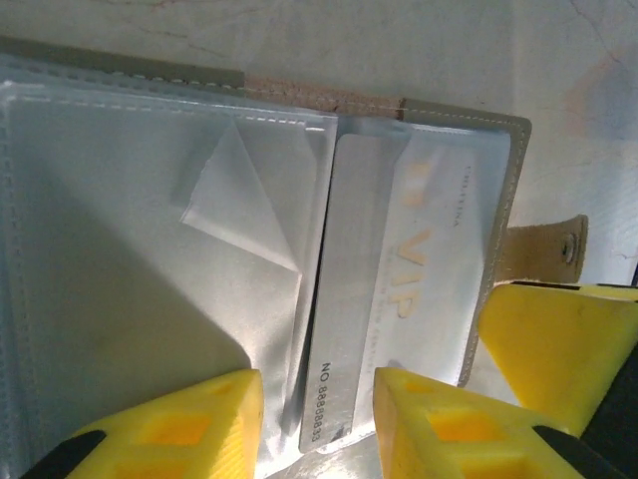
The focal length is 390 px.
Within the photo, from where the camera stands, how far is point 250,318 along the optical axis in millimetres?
84

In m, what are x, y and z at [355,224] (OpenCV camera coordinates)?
(0.010, -0.004, 0.093)

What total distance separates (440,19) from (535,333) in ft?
0.275

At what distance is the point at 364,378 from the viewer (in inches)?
4.47

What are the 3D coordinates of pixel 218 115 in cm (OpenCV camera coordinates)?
(-1.6, -2.2, 6.8)

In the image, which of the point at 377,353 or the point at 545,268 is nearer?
the point at 377,353

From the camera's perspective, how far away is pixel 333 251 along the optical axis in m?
0.092

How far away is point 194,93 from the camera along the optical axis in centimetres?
6.9

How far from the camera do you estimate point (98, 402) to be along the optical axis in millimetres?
72

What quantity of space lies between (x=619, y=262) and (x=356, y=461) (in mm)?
211

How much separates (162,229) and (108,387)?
3.2 cm

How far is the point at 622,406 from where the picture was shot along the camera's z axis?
0.071 m

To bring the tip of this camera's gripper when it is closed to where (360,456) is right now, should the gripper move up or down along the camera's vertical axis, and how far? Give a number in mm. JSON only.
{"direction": "down", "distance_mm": 43}

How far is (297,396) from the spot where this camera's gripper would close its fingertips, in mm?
10

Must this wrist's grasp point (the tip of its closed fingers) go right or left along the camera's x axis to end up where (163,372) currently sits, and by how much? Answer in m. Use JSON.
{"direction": "left", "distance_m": 0.030}

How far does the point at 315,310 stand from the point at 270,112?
0.047m

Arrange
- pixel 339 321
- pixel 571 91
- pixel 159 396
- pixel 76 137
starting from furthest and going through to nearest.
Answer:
pixel 571 91
pixel 339 321
pixel 159 396
pixel 76 137

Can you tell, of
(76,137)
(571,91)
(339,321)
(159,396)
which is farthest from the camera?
(571,91)

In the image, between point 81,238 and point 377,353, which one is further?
point 377,353

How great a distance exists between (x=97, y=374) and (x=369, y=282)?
6.4 cm

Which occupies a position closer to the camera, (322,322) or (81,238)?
(81,238)

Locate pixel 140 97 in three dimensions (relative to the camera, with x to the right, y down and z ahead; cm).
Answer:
(-2.7, -2.2, 6.0)

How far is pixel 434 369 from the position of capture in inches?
5.37

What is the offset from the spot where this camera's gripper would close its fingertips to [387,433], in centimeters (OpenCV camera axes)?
(1.4, 0.4, -1.4)

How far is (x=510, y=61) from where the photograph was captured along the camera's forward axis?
125mm

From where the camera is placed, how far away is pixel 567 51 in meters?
0.142
